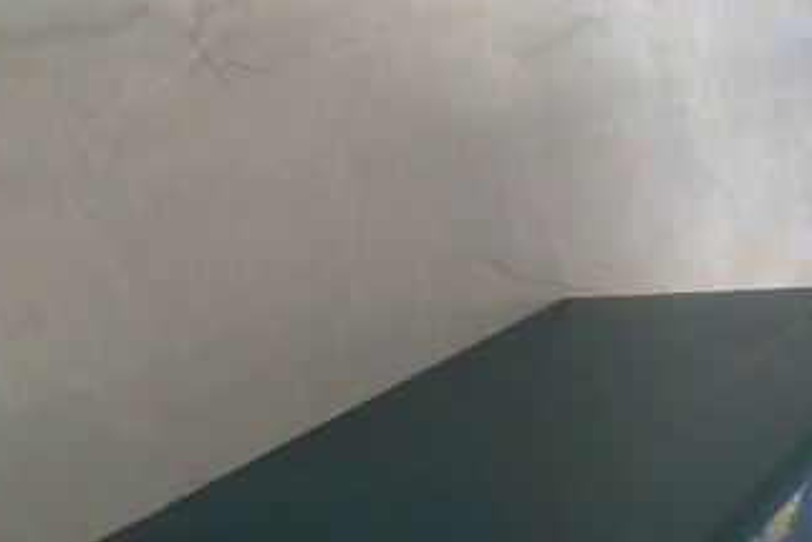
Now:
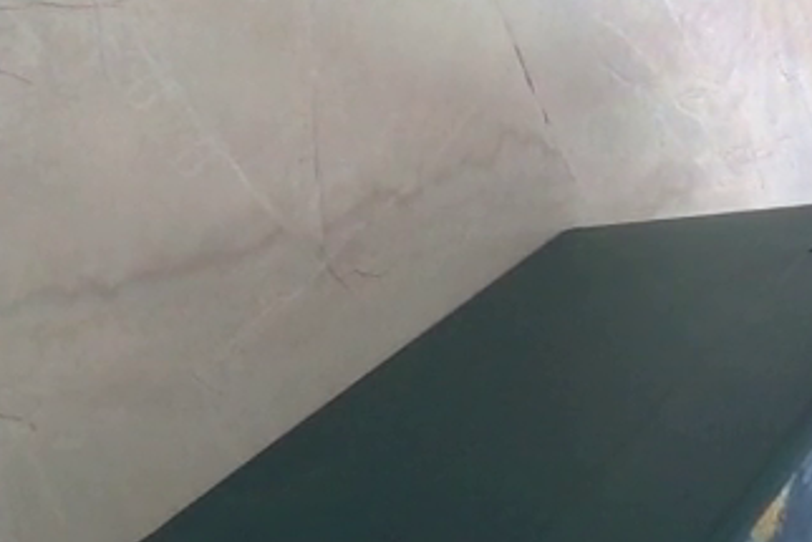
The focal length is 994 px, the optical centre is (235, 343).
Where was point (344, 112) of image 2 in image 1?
out of view
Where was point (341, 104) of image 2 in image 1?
out of view
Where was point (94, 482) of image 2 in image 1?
out of view
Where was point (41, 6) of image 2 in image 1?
out of view
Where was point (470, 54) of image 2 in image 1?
out of view
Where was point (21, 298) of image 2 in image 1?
out of view
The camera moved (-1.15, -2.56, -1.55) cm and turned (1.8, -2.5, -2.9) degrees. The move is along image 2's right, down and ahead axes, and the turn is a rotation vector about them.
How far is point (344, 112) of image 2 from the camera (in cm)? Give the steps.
In image 1: out of view, so can't triangulate
Depth by eye ≈ 16.6 cm
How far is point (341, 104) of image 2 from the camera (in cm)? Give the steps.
In image 1: out of view, so can't triangulate
Depth by eye ≈ 16.6 cm
